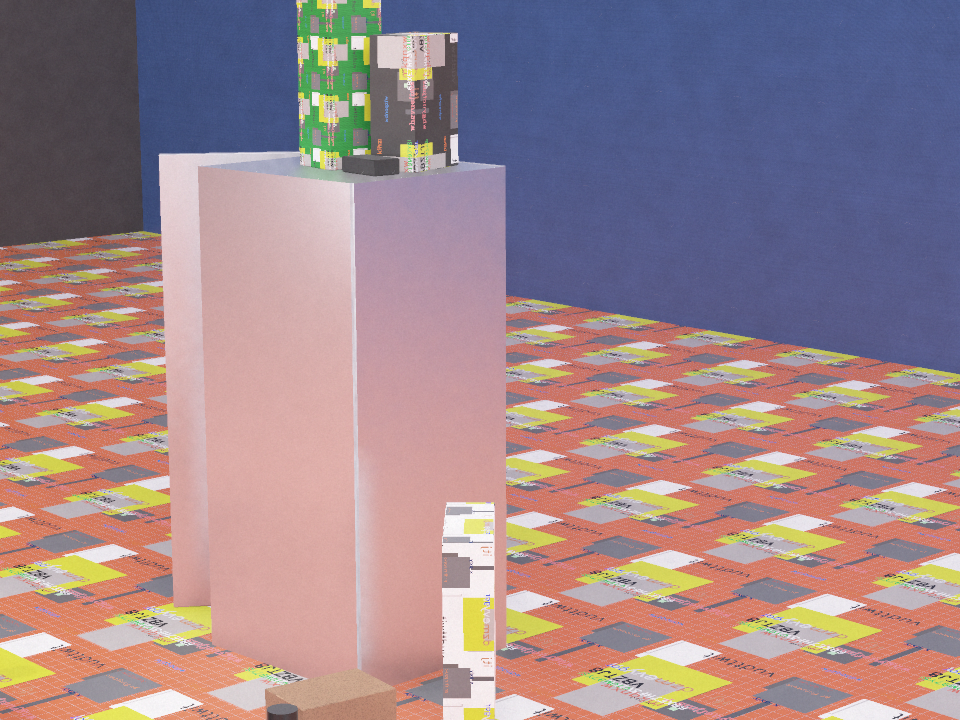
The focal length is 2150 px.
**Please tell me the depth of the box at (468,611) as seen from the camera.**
Close to 2.27 m.

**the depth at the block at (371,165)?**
That's 2.42 m.

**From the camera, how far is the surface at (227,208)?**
The camera is 2.51 m from the surface at (227,208).

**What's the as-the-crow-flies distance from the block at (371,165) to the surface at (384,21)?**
Around 3.07 m.

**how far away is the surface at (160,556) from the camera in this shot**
It's about 3.03 m away.

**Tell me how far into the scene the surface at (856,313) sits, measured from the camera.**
Estimated at 4.42 m.

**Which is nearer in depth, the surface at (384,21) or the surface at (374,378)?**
the surface at (374,378)

